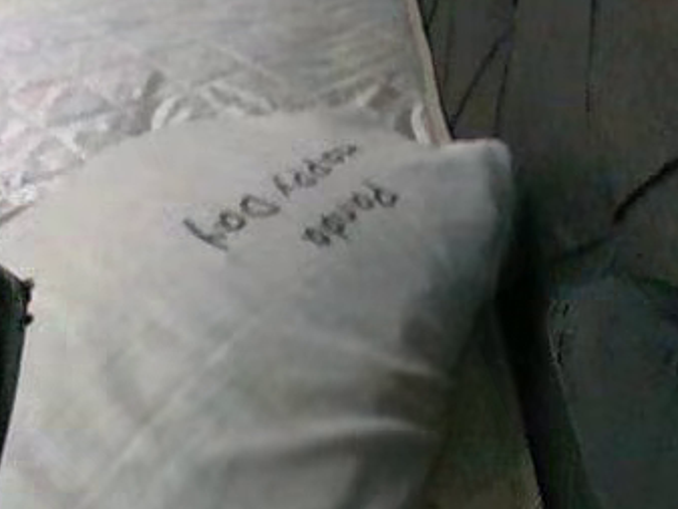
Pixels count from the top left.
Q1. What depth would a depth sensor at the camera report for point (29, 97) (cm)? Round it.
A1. 89

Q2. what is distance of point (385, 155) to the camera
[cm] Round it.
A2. 55

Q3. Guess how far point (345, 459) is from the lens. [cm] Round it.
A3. 36

